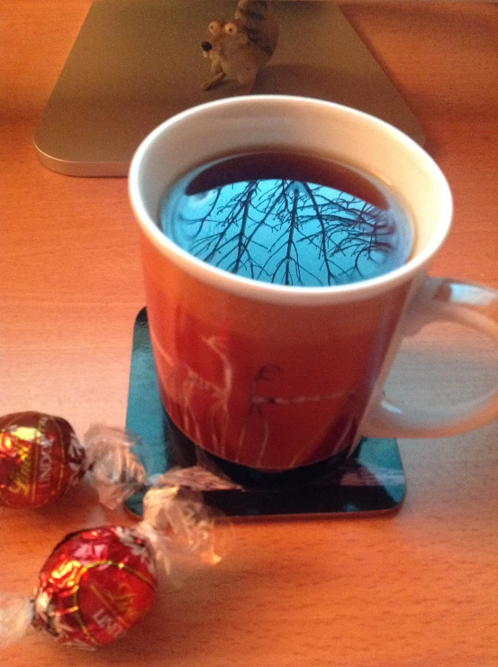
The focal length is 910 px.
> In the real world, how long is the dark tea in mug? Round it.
roughly 8 cm
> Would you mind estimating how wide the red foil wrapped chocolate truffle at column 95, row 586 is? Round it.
roughly 3 cm
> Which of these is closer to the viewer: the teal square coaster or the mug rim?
the mug rim
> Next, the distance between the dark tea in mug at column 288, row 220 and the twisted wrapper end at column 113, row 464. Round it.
roughly 9 cm
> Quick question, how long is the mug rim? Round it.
roughly 7 cm
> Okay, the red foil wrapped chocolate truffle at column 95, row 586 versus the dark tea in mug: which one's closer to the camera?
the red foil wrapped chocolate truffle
